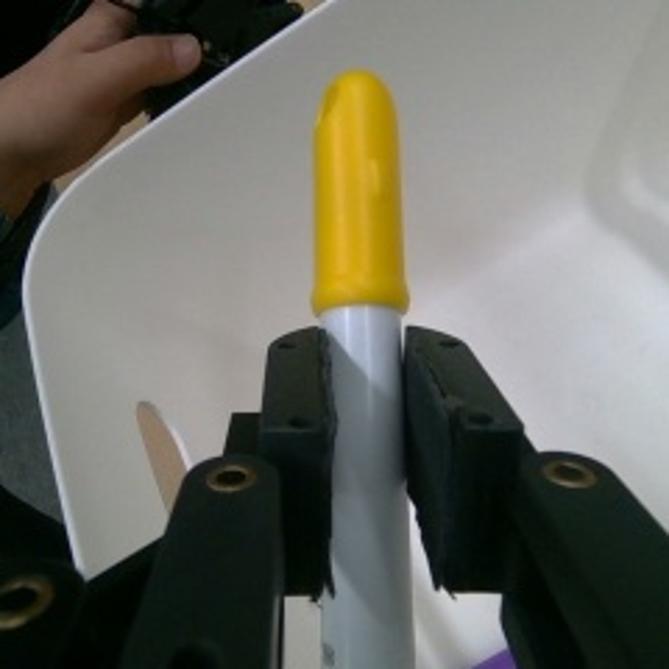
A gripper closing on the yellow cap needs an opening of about 1.5 centimetres.
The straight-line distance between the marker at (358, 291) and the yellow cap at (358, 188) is 2.0 centimetres.
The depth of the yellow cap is 10.5 centimetres.
